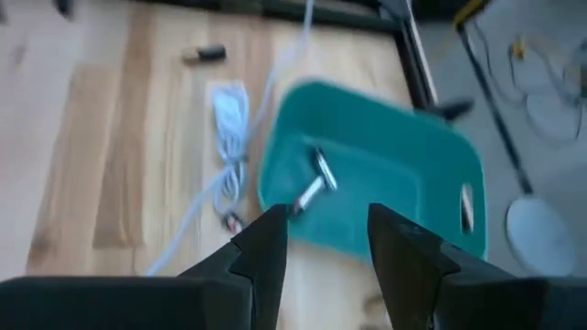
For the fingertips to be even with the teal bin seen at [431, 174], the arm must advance 21.5 centimetres.
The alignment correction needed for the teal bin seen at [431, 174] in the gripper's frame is 14.0 centimetres to the right and 7.1 centimetres down.
